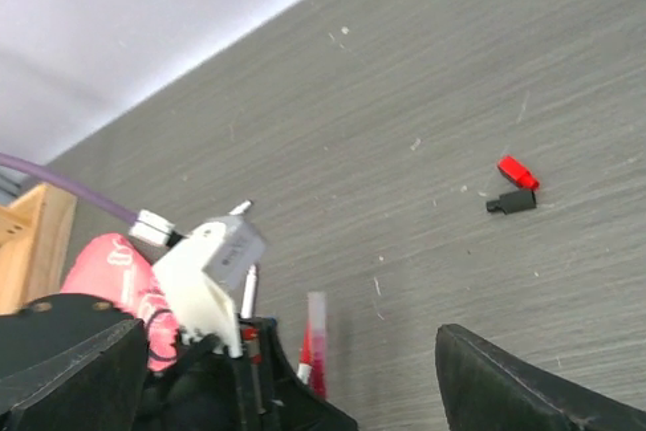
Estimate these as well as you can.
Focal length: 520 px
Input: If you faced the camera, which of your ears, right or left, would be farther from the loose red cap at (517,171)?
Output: right
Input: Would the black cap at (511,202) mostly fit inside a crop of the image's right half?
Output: yes
